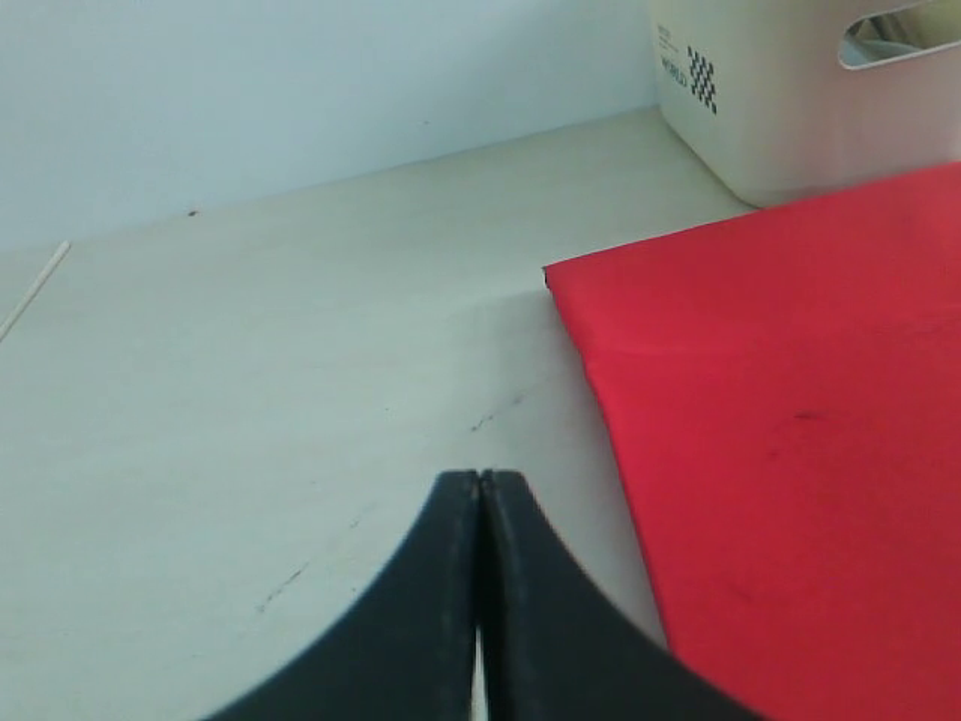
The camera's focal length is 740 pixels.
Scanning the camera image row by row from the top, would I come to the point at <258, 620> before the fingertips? No.
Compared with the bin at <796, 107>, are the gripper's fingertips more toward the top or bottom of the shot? Bottom.
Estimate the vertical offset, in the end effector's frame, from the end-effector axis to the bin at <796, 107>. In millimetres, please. Up: 41 mm.
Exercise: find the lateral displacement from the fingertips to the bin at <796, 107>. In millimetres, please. Right: 180 mm.
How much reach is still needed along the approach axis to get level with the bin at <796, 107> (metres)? 0.341 m.
